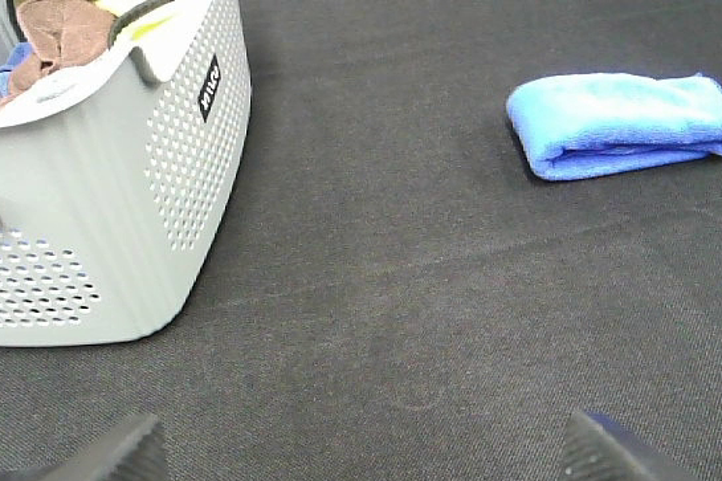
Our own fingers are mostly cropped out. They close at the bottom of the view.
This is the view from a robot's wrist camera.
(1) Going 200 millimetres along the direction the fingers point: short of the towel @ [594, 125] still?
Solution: yes
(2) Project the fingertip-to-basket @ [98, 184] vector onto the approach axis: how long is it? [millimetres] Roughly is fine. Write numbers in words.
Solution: two hundred forty millimetres
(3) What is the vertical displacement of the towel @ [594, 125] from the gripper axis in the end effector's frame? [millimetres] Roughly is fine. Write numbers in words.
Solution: twelve millimetres up
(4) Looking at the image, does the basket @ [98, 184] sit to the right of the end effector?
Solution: no
